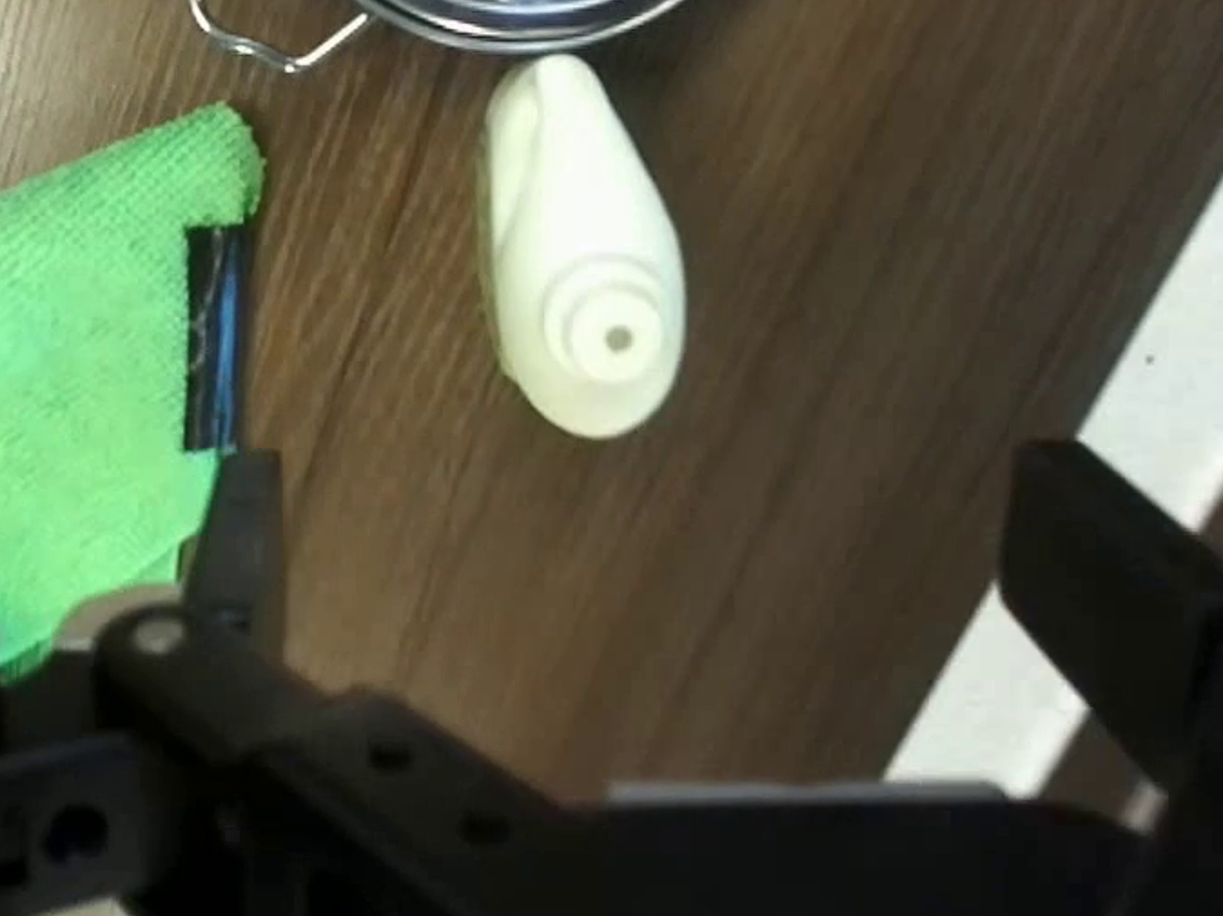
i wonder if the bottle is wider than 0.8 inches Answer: yes
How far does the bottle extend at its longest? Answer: 2.7 inches
